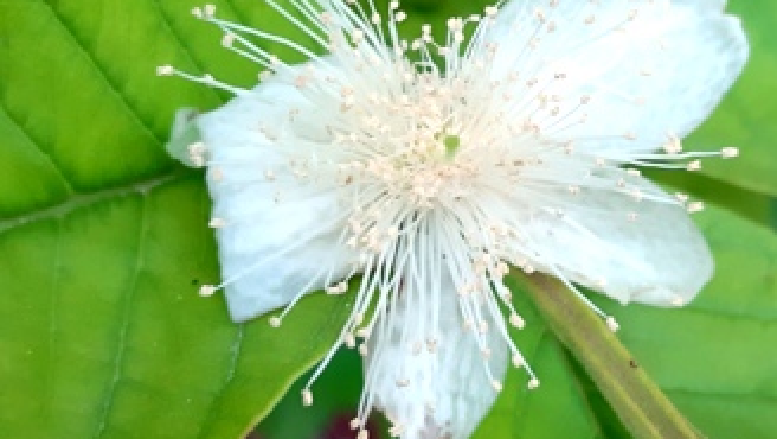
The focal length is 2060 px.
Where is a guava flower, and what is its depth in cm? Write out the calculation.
Pixel: (458, 167)
Endpoints: (221, 243), (737, 72)
Apparent size = sqrt((737 - 221)^2 + (243 - 72)^2) = 544 px
Physical size ≈ 3.4 cm
Depth = focal length * physical size / apparent size = 2060 * 3.4 / 544 = 12.9 cm
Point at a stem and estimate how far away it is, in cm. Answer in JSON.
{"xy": [662, 435], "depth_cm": 11.7}
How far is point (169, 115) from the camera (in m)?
0.12
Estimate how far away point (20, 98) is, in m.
0.12
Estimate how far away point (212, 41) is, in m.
0.12
